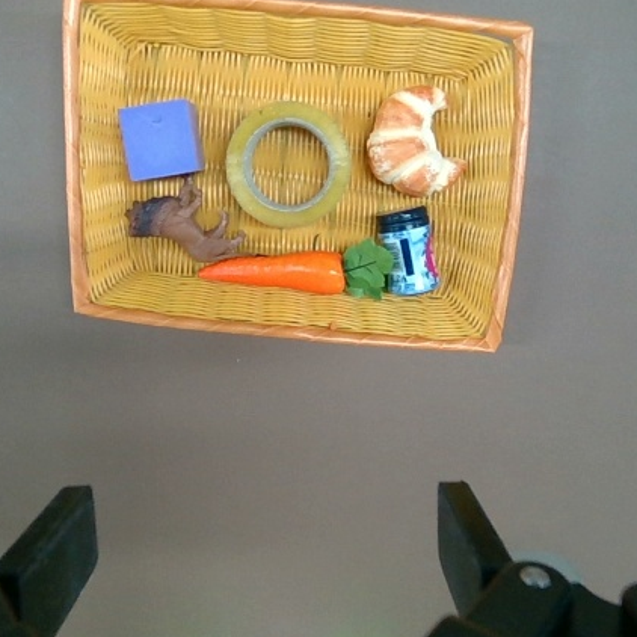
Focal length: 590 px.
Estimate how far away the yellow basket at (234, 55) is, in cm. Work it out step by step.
Real size ≈ 39.7 cm
Edge pixels: (66, 151), (521, 188)
Size in pixels = √((521 − 66)² + (188 − 151)²) = 457 px
Depth = focal length × real size ÷ size in pixels = 590 × 39.7 ÷ 457 = 51.3 cm
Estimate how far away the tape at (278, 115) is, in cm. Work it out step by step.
Real size ≈ 11.0 cm
Edge pixels: (289, 101), (289, 227)
Size in pixels = 227 − 101 = 126 px
Depth = focal length × real size ÷ size in pixels = 590 × 11.0 ÷ 126 = 51.5 cm
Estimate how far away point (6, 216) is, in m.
0.579
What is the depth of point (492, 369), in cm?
59.4
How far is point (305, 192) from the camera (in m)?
0.569
